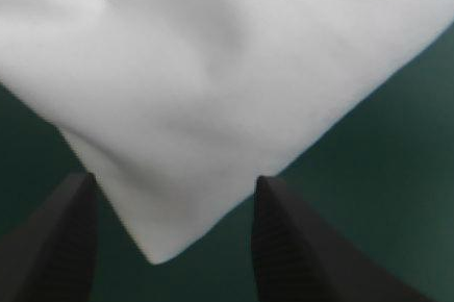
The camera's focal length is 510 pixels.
[request] In gripper-forward terms, how far away is the T-shirt at (x=180, y=18) from the tips, in cm? Format: JSON
[reply] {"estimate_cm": 4.6}
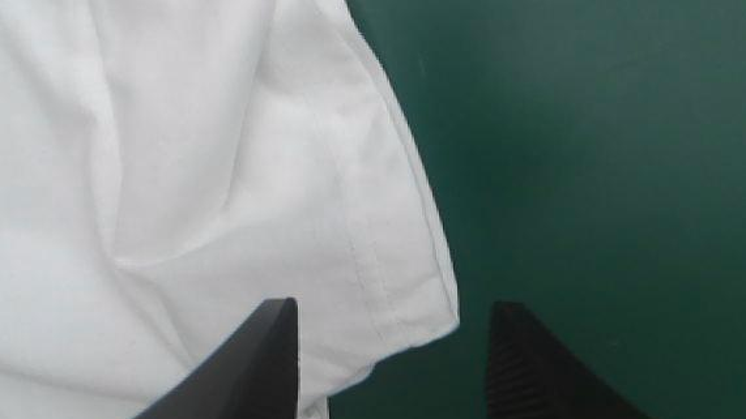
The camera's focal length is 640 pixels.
[request] In gripper-forward terms, how far away is the sleeve hem at (x=400, y=232) from the tips, in cm? Format: JSON
[reply] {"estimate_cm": 6.3}
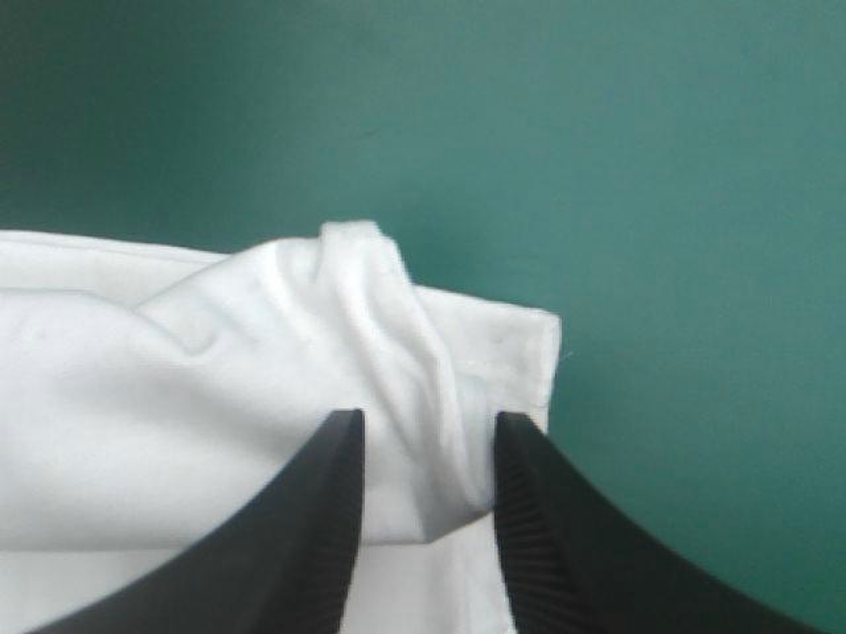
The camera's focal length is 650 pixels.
[request] In gripper-forward terms, how far away is the T-shirt at (x=134, y=398) from the tips, in cm? Format: JSON
[reply] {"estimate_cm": 0.6}
